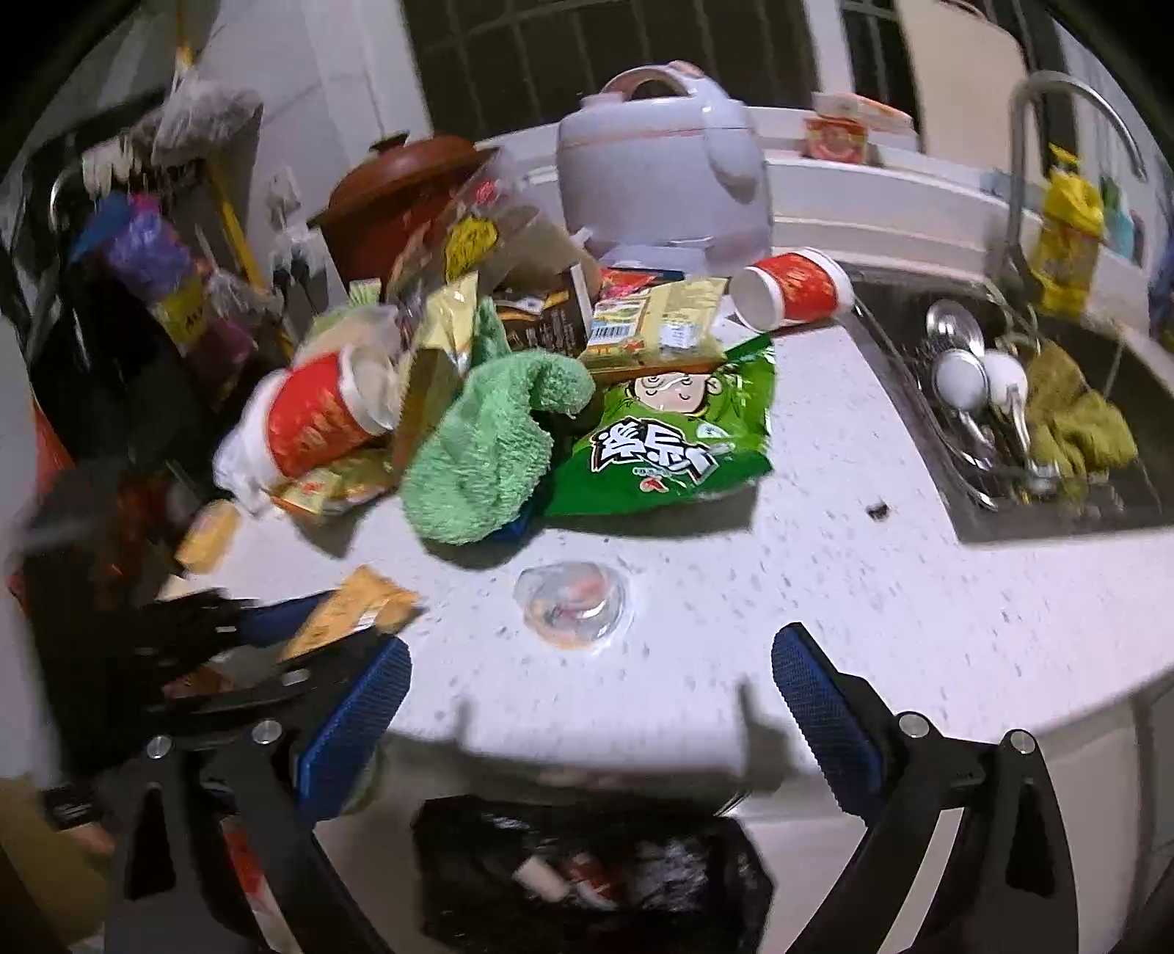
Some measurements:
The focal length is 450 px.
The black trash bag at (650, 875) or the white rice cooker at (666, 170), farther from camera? The black trash bag is the more distant one.
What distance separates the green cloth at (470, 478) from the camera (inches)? Close to 6.9 in.
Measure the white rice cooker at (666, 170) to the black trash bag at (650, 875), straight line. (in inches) About 38.2 in, straight-line.
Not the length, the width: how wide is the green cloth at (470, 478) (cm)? Maybe 4.8 cm.
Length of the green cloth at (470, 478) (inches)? Best guess, 3.8 in.
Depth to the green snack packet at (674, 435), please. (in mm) Somewhere near 204 mm.
